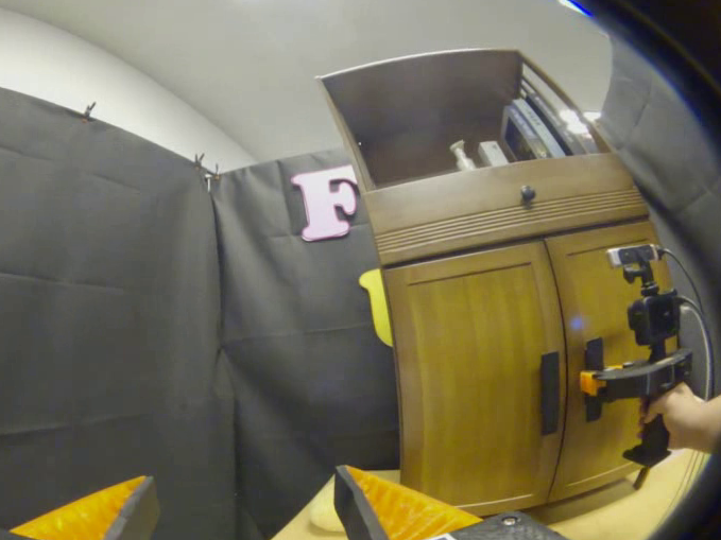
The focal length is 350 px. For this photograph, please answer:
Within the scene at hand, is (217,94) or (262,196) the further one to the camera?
(217,94)

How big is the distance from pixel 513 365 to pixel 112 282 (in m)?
1.131

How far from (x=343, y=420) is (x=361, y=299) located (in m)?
0.508

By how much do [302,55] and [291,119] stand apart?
815mm

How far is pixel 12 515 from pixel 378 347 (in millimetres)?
1317

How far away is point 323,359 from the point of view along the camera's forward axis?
3.944ft

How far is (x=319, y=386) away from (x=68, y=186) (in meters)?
1.231

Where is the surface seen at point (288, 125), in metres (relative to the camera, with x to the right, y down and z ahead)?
(-0.582, -1.608, 3.014)

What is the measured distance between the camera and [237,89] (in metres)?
2.512

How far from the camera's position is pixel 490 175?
58.5 centimetres

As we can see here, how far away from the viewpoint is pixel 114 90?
1.485 m

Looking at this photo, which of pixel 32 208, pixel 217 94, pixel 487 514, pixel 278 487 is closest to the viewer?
pixel 487 514

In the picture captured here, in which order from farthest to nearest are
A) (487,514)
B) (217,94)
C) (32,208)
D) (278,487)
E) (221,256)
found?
1. (217,94)
2. (221,256)
3. (278,487)
4. (32,208)
5. (487,514)

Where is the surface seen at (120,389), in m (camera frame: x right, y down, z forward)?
(-0.695, 0.408, 0.765)

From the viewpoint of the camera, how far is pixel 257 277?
4.313ft

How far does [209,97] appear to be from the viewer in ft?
8.326

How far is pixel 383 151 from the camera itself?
111.4 centimetres

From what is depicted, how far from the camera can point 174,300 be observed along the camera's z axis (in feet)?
3.648

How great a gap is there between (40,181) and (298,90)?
2462 millimetres

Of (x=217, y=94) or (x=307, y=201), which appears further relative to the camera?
(x=217, y=94)

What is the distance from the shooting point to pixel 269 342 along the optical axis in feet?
4.008

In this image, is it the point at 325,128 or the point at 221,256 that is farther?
the point at 325,128

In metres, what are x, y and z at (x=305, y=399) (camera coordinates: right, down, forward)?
(-0.181, 0.539, 1.160)
